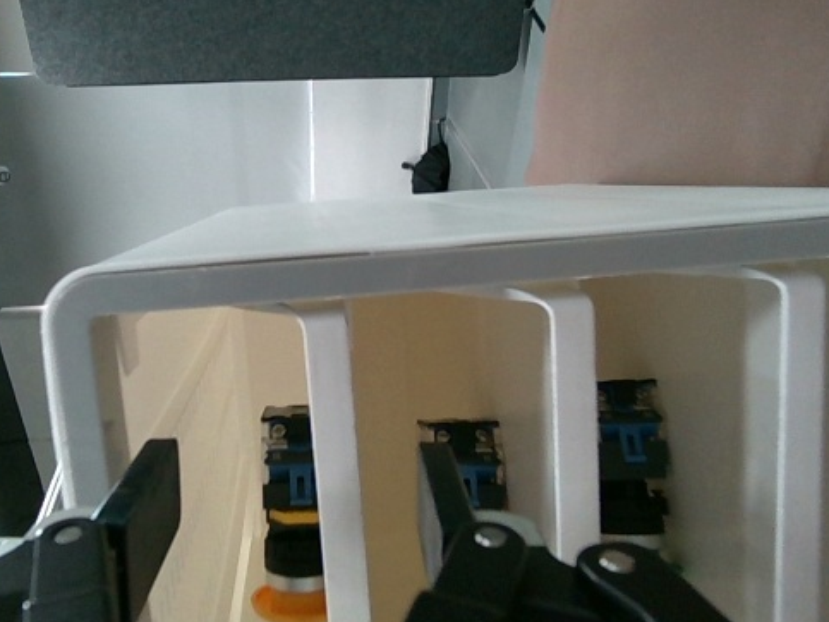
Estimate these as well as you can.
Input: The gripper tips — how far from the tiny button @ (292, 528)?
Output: 93 mm
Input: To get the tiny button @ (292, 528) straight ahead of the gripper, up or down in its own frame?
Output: down
